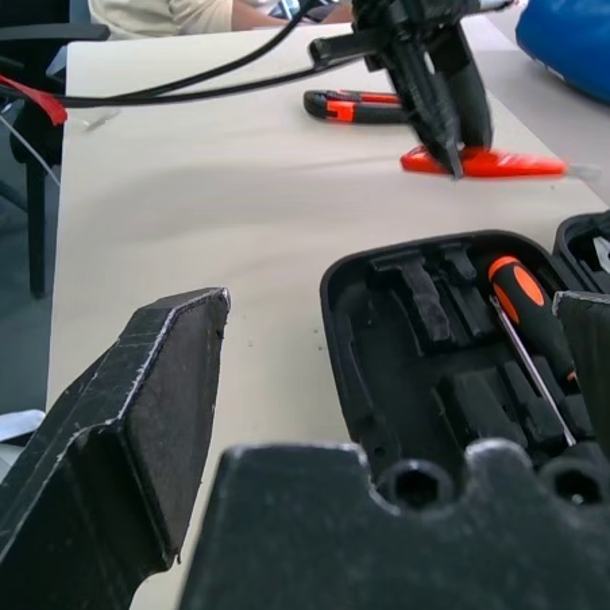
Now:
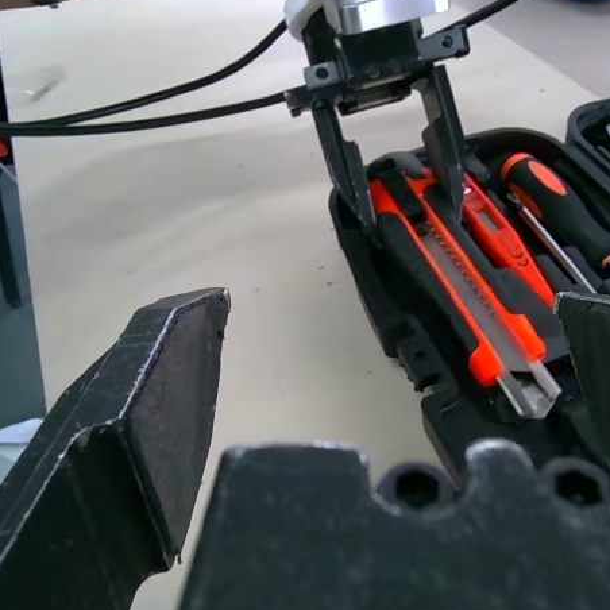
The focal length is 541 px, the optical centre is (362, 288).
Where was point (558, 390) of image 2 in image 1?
hidden
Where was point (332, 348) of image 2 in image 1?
[305, 417]
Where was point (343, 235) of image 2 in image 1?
[328, 316]
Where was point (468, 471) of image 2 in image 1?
on the gripper
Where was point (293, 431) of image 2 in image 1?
hidden
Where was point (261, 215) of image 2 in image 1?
[265, 278]
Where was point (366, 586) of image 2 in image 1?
on the gripper
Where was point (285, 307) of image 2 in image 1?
[270, 370]
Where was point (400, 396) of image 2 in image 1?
hidden
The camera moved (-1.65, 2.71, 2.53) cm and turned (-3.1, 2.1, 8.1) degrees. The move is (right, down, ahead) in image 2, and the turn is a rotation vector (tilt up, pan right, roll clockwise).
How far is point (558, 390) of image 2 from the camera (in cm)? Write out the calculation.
In image 1: hidden, so can't triangulate
Estimated depth ~ 19.6 cm
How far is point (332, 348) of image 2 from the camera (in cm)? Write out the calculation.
In image 1: (305, 417)
Lens distortion: small
Without the rotation = (305, 417) rotated by (3.1, -2.1, -8.1) degrees = (302, 395)
Parallax in y = 395 - 348 = 47 px
Pixels from centre = 395 - 288 = 107 px
Depth = (focal length * move down - pixels from centre * move ahead) / parallax = (541 * 2.71 - 107 * 2.53) / 47 = (1466.11 - 270.71) / 47 = 1195.4 / 47 = 25.4 cm
